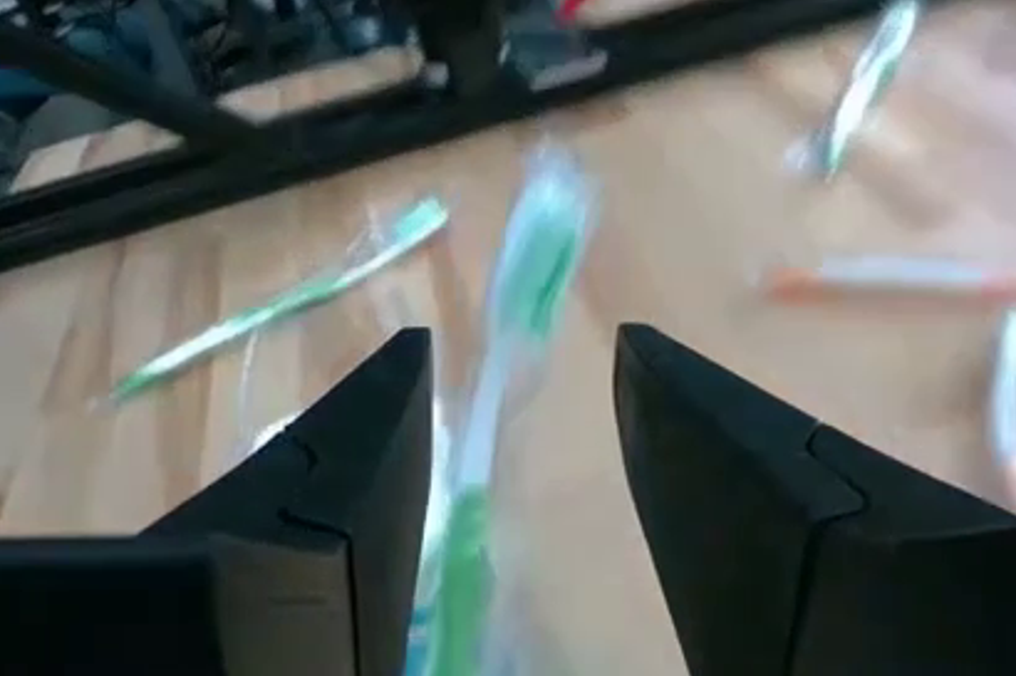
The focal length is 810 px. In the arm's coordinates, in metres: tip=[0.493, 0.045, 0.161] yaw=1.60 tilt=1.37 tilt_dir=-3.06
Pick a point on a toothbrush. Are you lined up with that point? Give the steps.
Toothbrush: at (420, 224)
Where the gripper would land if it went straight down: below the image
Gap right in the image ≈ -0.073 m
Gap up in the image ≈ 0.292 m
Image right, in the arm's axes = (cos(yaw), sin(yaw)) = (cos(1.60), sin(1.60)) = (-0.029, 1.000)
Image up, in the arm's axes = (-sin(yaw), cos(yaw)) = (-1.000, -0.029)
Move = gap right × image right + gap up × image up = -0.073 × (-0.029, 1.000) + 0.292 × (-1.000, -0.029) = (-0.290, -0.081) m
Goal = tip + move = (0.493, 0.045) + (-0.290, -0.081) = (0.203, -0.036) m
Length of the move = √((-0.290)² + (-0.081)²) = 0.301 m
Lined up (within 0.02 m)? 0.301 ≥ 0.02, so no
